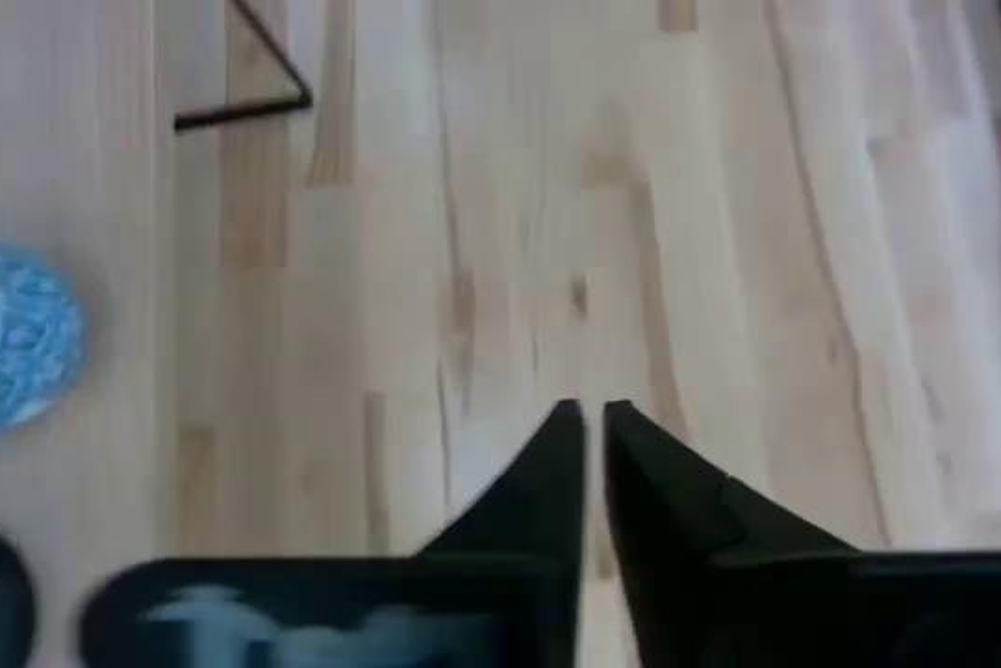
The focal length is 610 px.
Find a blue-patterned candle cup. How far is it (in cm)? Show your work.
Position in the image: (21, 321)
Edges: (21, 251), (21, 422)
Span in the image = 422 − 251 = 171 px
Actual span ≈ 5.2 cm
Depth = focal length × actual span ÷ span in the image = 610 × 5.2 ÷ 171 = 18.5 cm
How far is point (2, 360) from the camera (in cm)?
17.0
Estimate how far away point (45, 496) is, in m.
0.20
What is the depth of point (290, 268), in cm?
36.0
